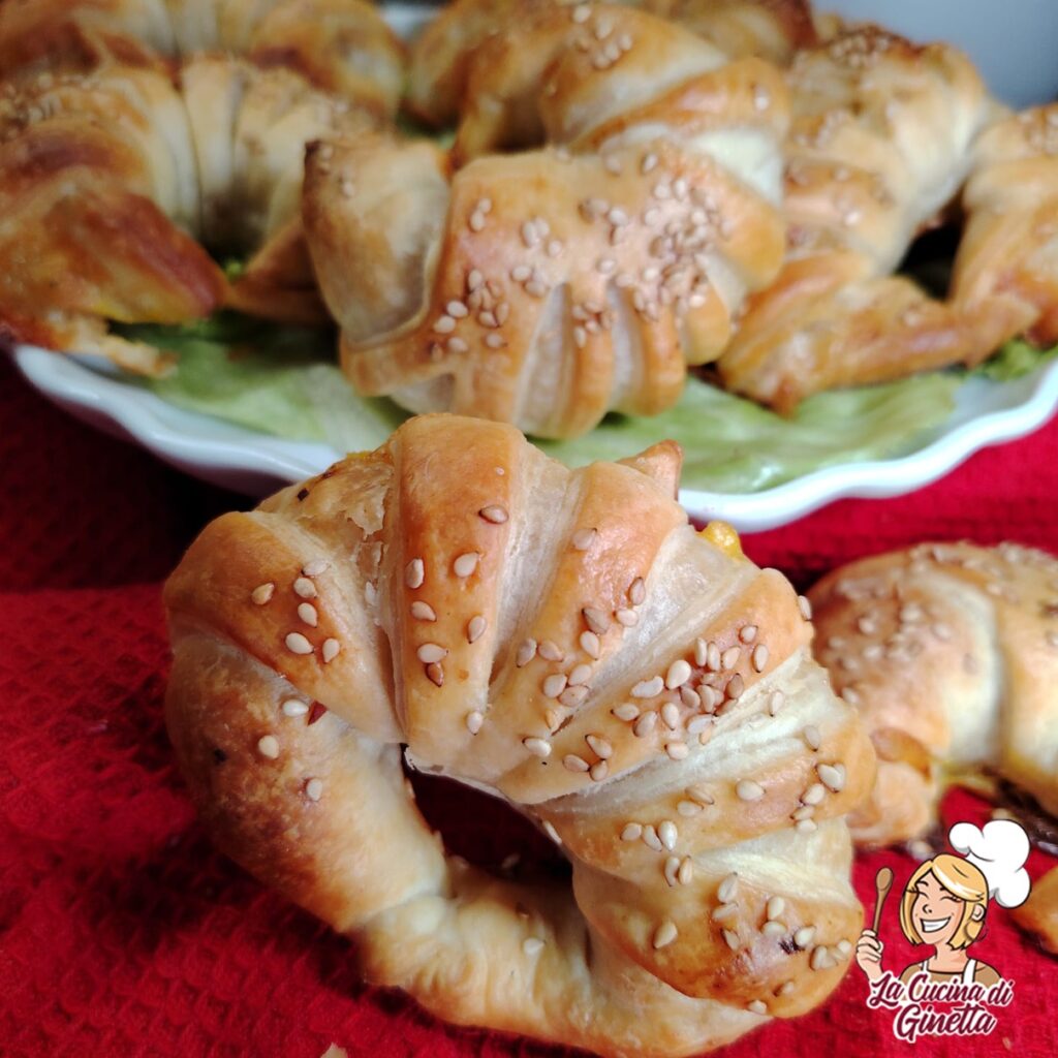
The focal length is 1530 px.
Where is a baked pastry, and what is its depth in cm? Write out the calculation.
Position in the image: (561, 240)
Endpoints: (345, 338), (781, 134)
Apparent size = √((781 - 345)² + (338 - 134)²) = 481 px
True size ≈ 8.5 cm
Distance from the camera = focal length × true size / apparent size = 1530 × 8.5 / 481 = 27.0 cm
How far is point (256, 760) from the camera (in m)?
0.20
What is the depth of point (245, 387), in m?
0.28
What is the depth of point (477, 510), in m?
0.19
